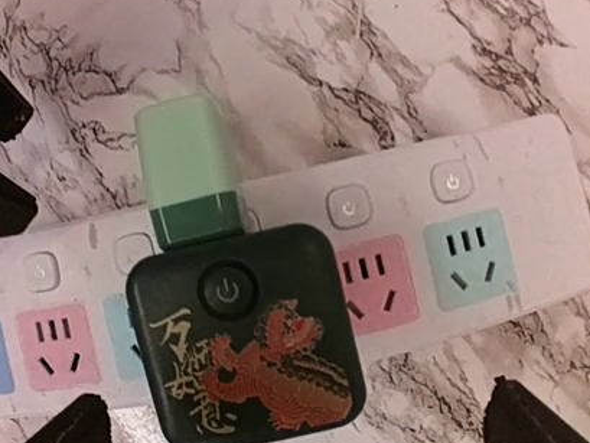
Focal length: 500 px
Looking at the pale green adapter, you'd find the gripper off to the right in this shot.
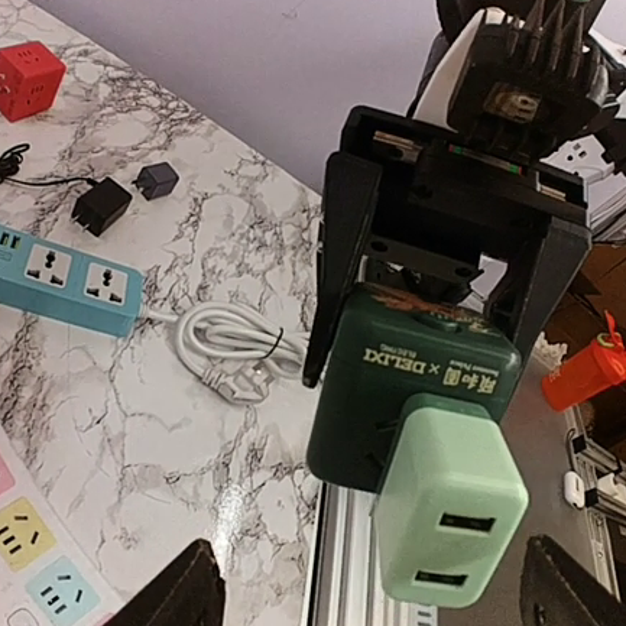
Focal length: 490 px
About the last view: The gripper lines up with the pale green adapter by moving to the right.
